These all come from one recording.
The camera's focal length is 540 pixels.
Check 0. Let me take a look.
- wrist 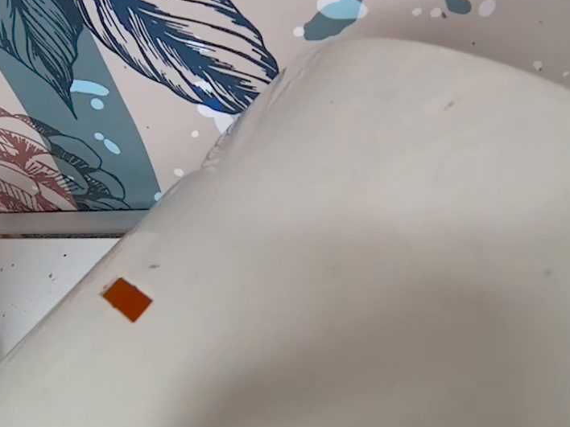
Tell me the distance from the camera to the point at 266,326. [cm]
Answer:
Depth: 13.0 cm.
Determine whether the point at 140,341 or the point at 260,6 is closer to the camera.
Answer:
The closer one is the point at 140,341.
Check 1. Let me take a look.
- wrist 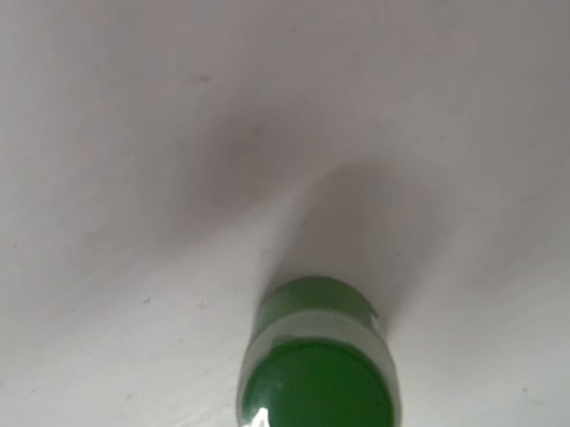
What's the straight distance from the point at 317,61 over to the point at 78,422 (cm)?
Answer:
Around 11.3 cm.
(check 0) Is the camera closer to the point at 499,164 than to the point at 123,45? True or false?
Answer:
true
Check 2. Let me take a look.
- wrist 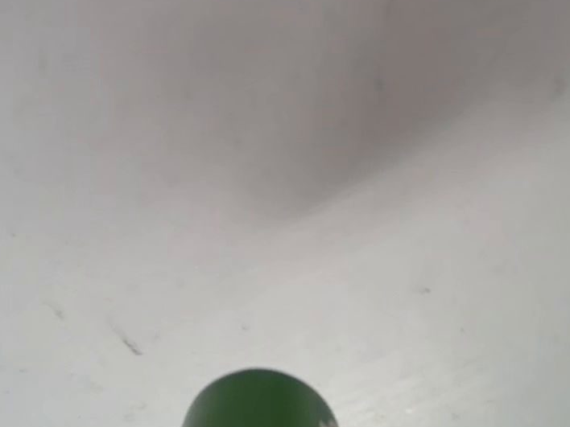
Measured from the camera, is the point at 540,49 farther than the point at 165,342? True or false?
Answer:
false
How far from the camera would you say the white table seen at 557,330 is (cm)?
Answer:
Roughly 17.7 cm.
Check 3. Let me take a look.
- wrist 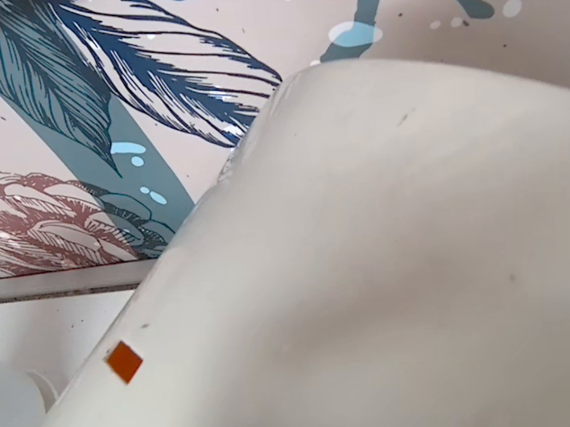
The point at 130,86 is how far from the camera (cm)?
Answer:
Somewhere near 36.9 cm.
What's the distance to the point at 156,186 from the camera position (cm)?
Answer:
44.9 cm.
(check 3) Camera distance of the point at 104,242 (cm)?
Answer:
I'd say 51.2 cm.
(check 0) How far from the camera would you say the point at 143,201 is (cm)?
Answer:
48.8 cm, roughly.
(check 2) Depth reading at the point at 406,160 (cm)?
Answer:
Approximately 17.5 cm.
